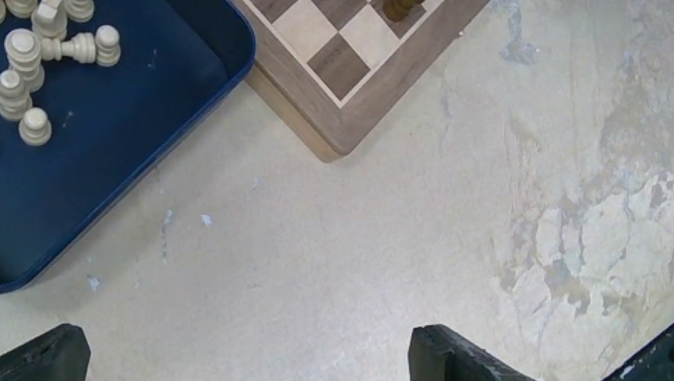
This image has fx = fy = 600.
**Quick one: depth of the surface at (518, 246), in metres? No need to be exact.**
Roughly 0.44 meters

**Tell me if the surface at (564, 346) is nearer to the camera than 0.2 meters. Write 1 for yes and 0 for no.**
0

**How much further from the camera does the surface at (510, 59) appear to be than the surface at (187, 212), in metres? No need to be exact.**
Roughly 0.12 meters

